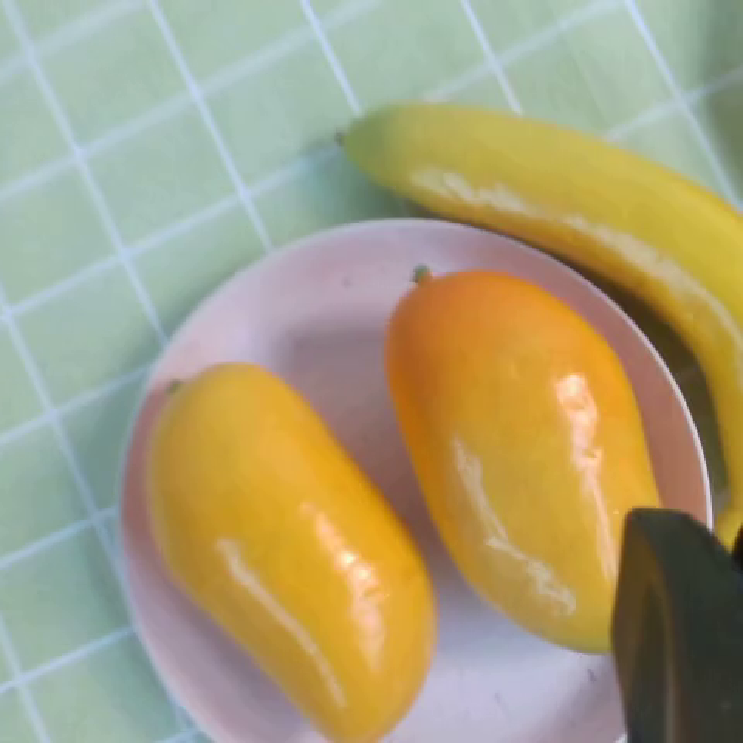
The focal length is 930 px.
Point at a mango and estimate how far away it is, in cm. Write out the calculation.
Pixel: (516, 403)
Endpoints: (470, 271), (597, 653)
Apparent size = √((597 - 470)² + (653 - 271)²) = 403 px
True size ≈ 10.8 cm
Depth = focal length · true size / apparent size = 930 · 10.8 / 403 = 24.9 cm
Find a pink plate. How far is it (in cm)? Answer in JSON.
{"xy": [305, 316], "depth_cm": 31.3}
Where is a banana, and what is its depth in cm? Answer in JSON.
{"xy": [601, 208], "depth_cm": 26.6}
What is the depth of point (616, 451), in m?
0.247
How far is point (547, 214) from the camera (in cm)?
27.4
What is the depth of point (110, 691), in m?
0.321
